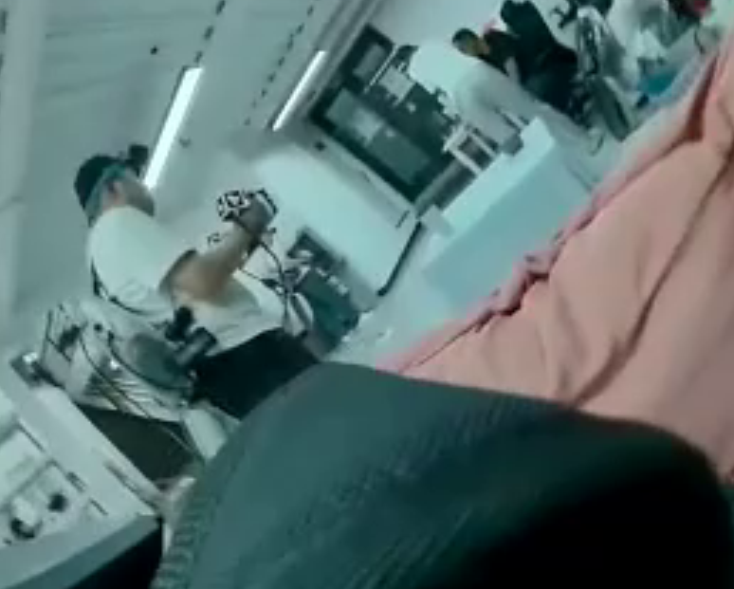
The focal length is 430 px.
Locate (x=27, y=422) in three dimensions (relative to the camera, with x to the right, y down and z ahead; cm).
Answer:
(-271.7, 111.1, 268.6)

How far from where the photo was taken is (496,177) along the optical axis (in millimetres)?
1729

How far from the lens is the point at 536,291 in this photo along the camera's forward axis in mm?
372

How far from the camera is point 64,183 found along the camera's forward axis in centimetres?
285.5

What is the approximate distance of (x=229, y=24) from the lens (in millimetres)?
3363

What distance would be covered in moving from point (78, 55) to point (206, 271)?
2266 millimetres

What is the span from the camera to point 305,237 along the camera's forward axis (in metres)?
5.126

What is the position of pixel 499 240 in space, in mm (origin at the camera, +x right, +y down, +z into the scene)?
(440, -175, 1514)

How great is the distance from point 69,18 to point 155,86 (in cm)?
133.6

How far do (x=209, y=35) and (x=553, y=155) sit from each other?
3285 millimetres

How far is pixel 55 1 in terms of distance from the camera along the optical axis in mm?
1636

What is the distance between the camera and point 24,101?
5.589ft

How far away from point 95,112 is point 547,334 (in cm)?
342.2

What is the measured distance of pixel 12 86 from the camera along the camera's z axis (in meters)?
1.637

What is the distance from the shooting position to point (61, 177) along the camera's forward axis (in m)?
2.758

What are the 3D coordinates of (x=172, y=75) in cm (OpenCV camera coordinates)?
(-154.9, -196.8, 326.4)
